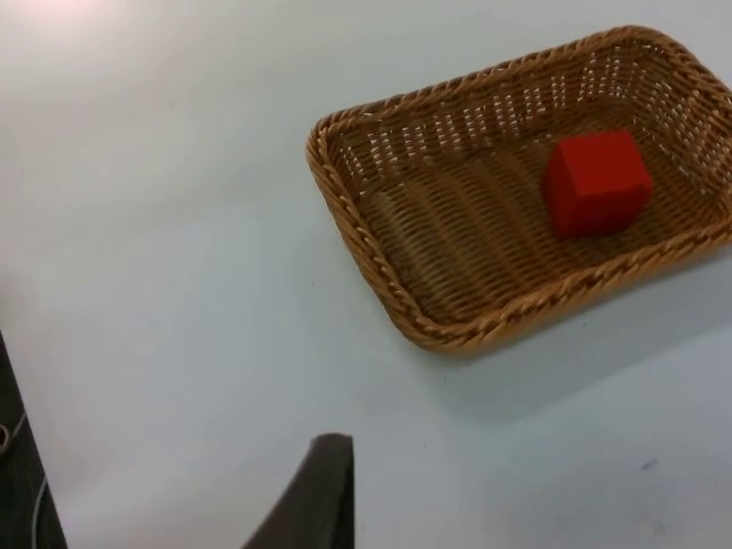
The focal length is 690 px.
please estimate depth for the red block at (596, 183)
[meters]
roughly 0.439 m
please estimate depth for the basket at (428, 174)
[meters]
roughly 0.510 m
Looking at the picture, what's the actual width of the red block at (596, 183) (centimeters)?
roughly 7.2 cm
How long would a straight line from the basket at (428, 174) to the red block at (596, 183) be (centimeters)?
roughly 12.3 cm
